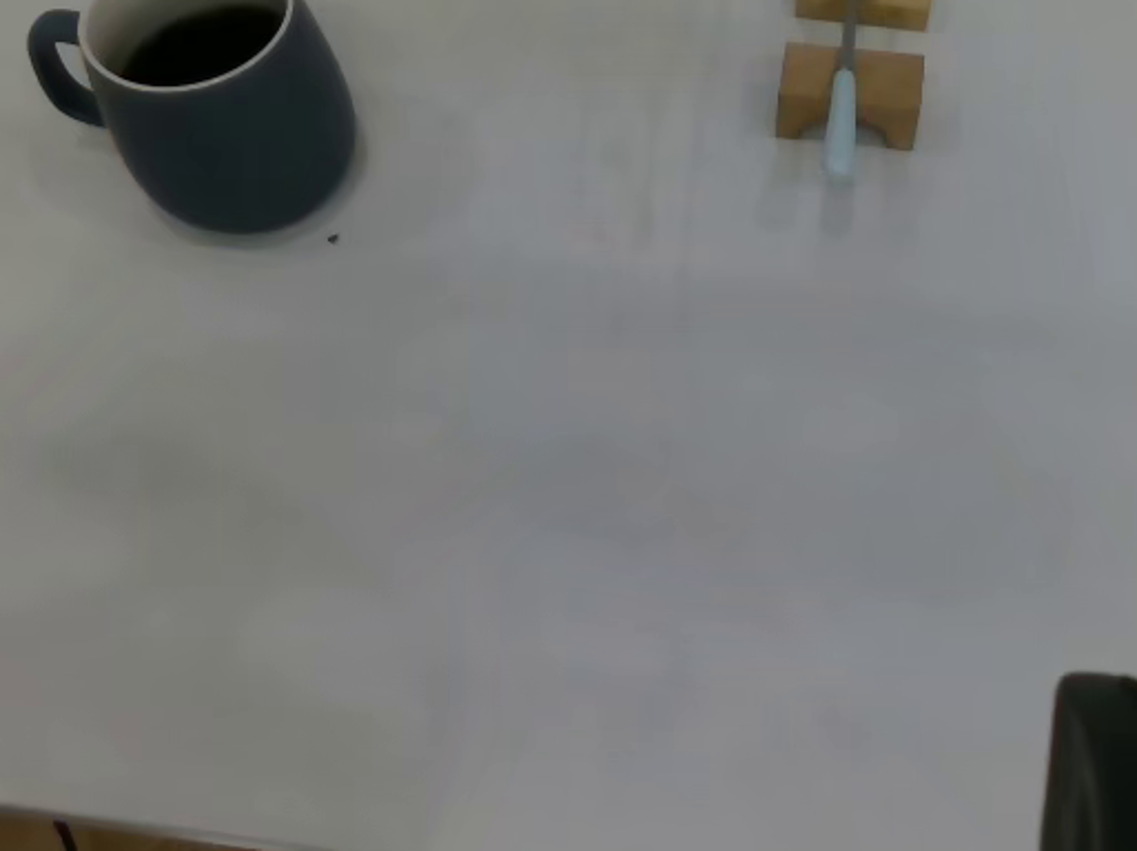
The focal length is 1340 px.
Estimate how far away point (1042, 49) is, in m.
0.61
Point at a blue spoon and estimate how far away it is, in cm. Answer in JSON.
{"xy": [843, 72], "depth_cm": 56.3}
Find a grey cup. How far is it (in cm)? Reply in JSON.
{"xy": [213, 89], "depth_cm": 48.7}
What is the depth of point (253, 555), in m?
0.49
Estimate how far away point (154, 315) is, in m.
0.54
